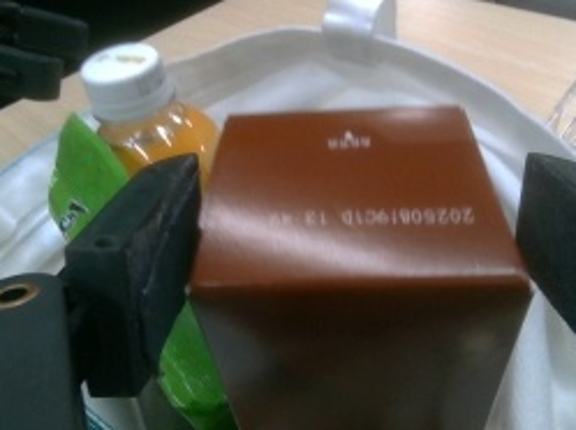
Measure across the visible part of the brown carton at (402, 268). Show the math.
Physical span ≈ 4.5 cm
Edge pixels: (195, 268), (521, 268)
Span in the image = 521 − 195 = 326 px
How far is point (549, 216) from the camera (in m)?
0.087
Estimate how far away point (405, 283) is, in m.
0.078
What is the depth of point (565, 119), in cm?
31.0
